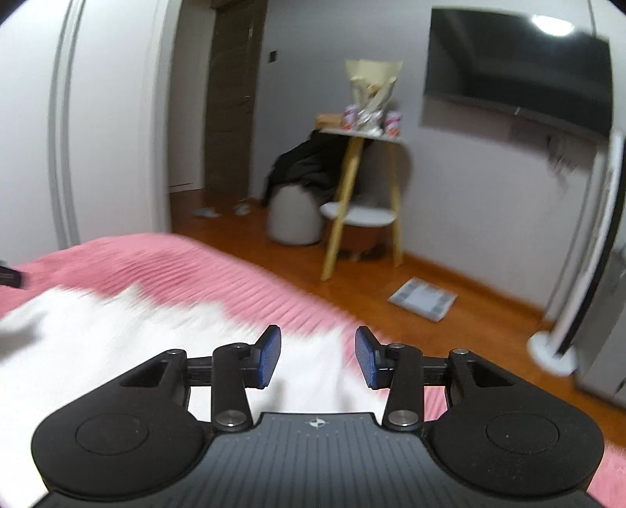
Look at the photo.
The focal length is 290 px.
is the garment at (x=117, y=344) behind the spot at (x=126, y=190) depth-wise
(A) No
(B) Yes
(A)

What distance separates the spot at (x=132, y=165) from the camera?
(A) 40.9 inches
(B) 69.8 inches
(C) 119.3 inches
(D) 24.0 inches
(A)

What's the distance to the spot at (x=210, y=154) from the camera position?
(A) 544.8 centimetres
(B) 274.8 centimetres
(B)

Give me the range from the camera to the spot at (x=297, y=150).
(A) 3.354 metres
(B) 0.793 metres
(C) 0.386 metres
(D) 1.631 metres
(D)

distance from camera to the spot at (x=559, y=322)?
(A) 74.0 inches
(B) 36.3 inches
(B)

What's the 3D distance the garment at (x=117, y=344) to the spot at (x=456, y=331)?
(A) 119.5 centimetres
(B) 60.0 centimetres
(A)

